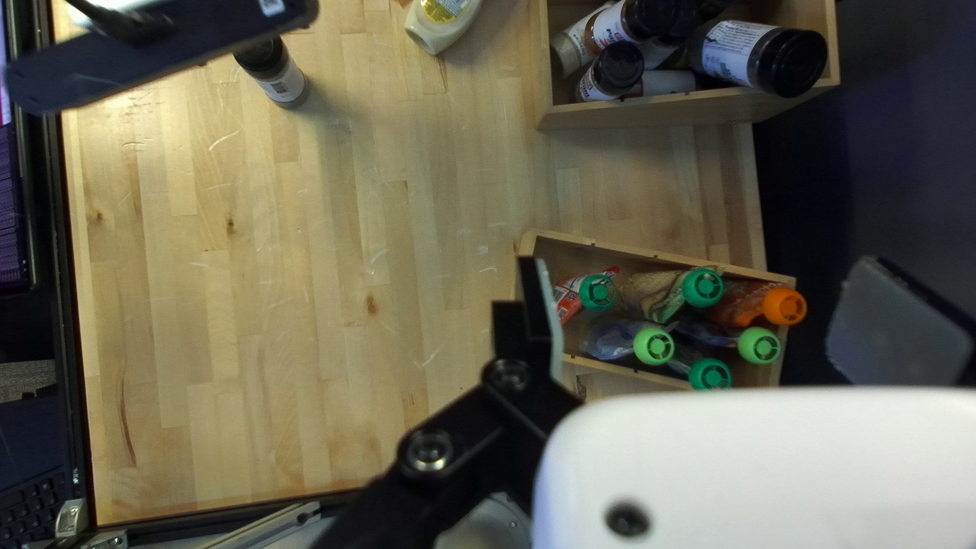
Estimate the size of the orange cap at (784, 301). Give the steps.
True span ≈ 3.1 cm
Opposite edges: (784, 287), (784, 325)
Span in pixels = 325 − 287 = 38 px
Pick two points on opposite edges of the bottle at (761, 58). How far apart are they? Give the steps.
True span ≈ 13.0 cm
Opposite edges: (687, 49), (824, 67)
Span in pixels = √((824 − 687)² + (67 − 49)²) = 138 px
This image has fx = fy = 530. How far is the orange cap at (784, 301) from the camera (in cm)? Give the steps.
Depth = focal length × true span / span in pixels = 530 × 3.1 / 38 = 43.2 cm
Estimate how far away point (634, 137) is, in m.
0.619
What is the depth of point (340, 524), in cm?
9.1
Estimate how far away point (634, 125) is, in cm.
61.3
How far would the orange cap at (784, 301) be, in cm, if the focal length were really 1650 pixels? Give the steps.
Depth = focal length × true span / span in pixels = 1650 × 3.1 / 38 = 134.6 cm
